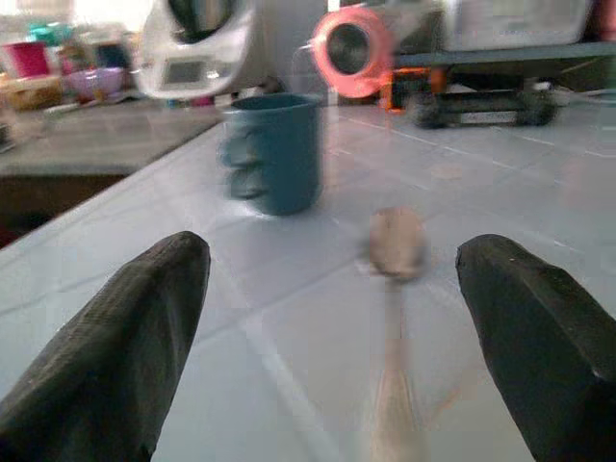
Please identify which of the mug at x=273, y=150 and the spoon at x=395, y=251 is nearest the camera.
Answer:
The spoon is closest.
The spot at x=339, y=230 is it farther from camera than the spot at x=182, y=204? Return a boolean.
Answer:
False
From where this photo was taken, how far away is the spot at x=173, y=42? In cm, please. Round it.
Answer:
The depth is 90cm.
Report the depth value at the spot at x=367, y=377. In cm, please. Round it.
Answer:
Its depth is about 17cm.
What depth does the camera see the spot at x=458, y=126 at? In cm, please. Round it.
Answer:
Around 54cm.
